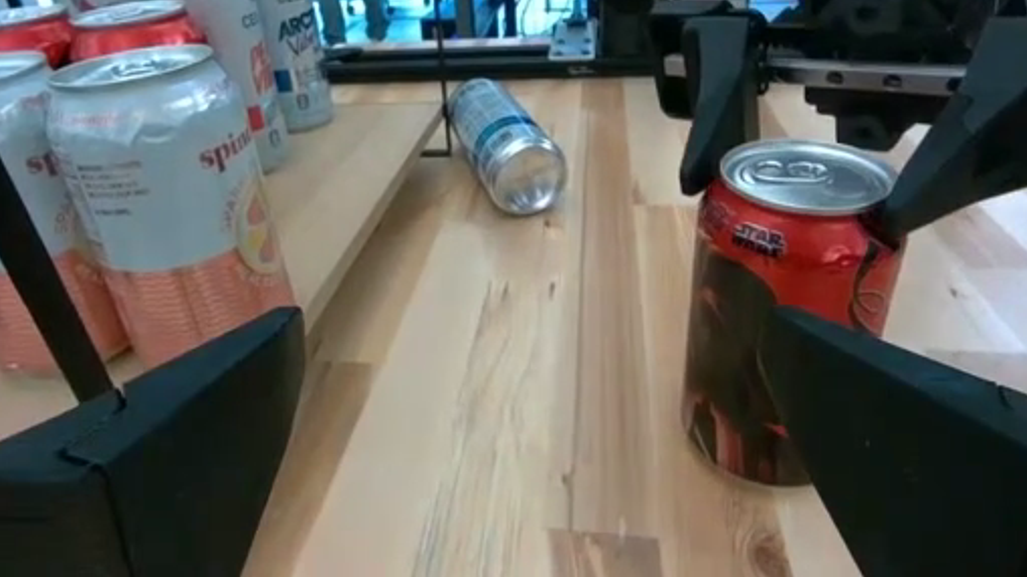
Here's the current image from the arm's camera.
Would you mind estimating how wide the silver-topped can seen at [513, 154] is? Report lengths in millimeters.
Around 54 millimeters across.
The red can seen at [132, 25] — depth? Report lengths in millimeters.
That's 297 millimeters.
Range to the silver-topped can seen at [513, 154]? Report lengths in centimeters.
Roughly 45.5 centimeters from the viewpoint.
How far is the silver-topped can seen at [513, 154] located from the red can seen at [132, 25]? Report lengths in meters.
About 0.246 meters, straight-line.
